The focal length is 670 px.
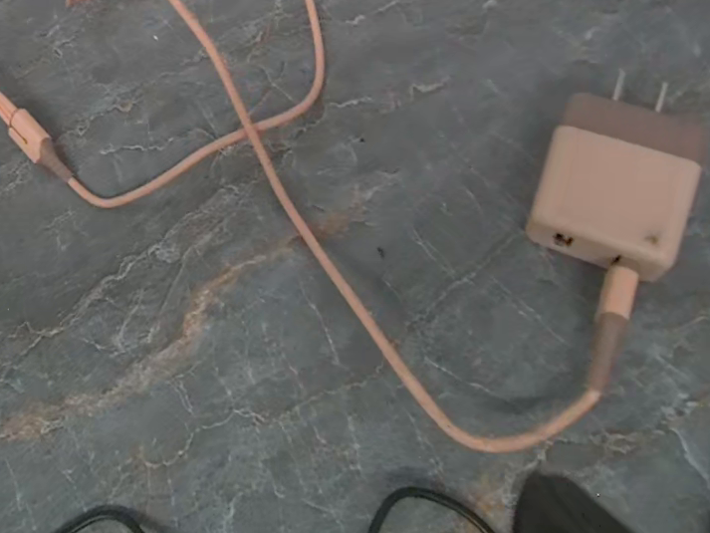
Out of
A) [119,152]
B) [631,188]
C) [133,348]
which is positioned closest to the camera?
[631,188]

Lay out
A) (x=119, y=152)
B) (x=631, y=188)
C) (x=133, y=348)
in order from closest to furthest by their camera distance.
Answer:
(x=631, y=188)
(x=133, y=348)
(x=119, y=152)

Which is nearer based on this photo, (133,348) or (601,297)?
(601,297)

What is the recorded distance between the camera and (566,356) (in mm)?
248

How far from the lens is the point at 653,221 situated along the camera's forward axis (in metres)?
0.230

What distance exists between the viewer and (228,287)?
260 millimetres

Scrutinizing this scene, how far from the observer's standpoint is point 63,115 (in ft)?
0.937

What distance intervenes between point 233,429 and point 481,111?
0.477 feet

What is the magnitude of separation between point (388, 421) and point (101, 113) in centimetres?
17.1

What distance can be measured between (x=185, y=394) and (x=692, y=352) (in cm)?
16.6

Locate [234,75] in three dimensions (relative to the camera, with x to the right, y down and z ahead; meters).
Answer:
(-0.053, -0.078, 0.283)

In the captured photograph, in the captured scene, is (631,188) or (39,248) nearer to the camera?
(631,188)

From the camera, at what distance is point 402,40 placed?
0.280m

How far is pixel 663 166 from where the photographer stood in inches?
9.13

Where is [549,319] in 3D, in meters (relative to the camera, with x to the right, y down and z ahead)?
(0.061, 0.014, 0.251)

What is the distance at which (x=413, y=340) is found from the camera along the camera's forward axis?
0.824ft

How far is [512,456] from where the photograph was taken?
0.794ft

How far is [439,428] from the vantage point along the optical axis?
0.244 meters

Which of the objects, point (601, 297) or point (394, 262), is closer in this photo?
point (601, 297)

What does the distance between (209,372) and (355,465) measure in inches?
2.31

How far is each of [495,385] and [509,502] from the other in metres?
0.032

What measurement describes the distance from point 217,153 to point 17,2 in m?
0.146

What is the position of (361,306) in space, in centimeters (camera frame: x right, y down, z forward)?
(0.0, 1.2, 25.3)
